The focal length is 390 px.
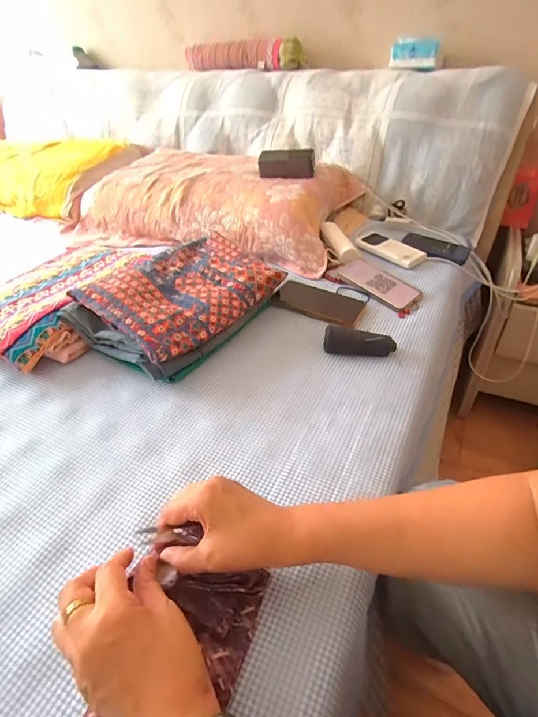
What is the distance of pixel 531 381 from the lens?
98.3cm

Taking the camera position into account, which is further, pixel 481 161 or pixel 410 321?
pixel 481 161

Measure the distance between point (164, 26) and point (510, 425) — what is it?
5.426 feet

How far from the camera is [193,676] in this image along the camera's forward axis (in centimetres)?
25.8

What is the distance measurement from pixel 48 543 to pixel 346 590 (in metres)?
0.310

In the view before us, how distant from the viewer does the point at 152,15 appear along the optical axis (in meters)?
1.276

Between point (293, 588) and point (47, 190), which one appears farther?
point (47, 190)

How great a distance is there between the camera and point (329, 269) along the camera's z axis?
82.1 centimetres

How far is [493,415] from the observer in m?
1.084

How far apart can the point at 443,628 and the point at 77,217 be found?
114.7 centimetres

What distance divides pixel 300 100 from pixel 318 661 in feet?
3.925

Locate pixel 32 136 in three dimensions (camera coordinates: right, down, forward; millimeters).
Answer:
(-887, -833, 1461)

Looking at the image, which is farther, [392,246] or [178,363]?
[392,246]

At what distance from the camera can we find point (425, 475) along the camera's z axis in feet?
2.398

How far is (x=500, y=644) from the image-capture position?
1.199 feet

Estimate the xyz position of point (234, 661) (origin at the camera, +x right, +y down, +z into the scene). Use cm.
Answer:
(-2.8, 24.8, 31.9)

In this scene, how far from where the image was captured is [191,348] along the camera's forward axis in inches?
22.48

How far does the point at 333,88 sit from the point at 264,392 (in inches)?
34.87

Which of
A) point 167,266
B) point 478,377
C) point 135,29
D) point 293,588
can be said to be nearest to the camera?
point 293,588

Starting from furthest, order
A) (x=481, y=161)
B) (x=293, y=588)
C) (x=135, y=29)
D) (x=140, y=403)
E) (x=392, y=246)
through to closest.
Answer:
(x=135, y=29), (x=481, y=161), (x=392, y=246), (x=140, y=403), (x=293, y=588)

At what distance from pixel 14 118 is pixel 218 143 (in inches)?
40.01

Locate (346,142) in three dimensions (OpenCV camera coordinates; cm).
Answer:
(19.6, -54.8, 99.0)

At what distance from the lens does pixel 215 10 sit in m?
1.182
